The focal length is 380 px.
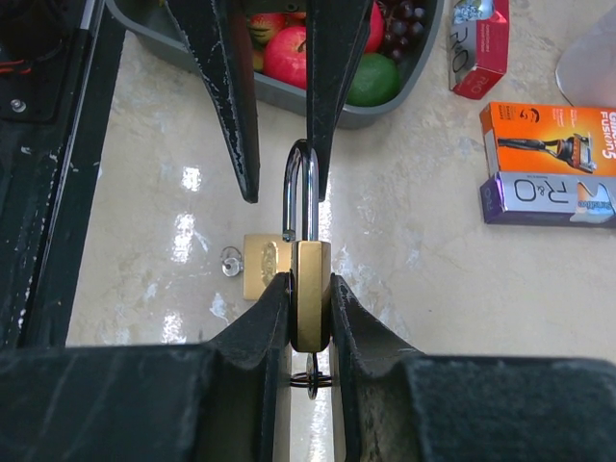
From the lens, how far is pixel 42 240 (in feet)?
1.243

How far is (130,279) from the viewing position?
378 millimetres

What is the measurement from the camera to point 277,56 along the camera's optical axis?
389mm

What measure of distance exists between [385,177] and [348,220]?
2.74 inches

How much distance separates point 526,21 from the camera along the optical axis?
526 mm

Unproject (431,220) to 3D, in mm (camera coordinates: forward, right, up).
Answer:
(428, 131, 18)

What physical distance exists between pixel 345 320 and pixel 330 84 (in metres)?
0.072

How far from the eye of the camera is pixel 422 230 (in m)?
0.423

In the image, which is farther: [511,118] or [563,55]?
[563,55]

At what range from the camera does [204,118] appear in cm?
43.4

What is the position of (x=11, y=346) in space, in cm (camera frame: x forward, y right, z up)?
(34.7, -28.3, -10.2)

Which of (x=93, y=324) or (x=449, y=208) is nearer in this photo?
(x=93, y=324)

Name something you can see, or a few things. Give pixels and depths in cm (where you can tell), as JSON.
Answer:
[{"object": "brass padlock", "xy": [310, 308], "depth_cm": 10.8}, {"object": "ring", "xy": [310, 378]}]

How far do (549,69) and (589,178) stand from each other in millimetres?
185

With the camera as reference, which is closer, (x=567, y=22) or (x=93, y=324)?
(x=93, y=324)

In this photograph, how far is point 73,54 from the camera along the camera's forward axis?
0.435 meters

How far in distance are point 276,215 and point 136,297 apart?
0.164 metres

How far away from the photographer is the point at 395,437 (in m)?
0.040
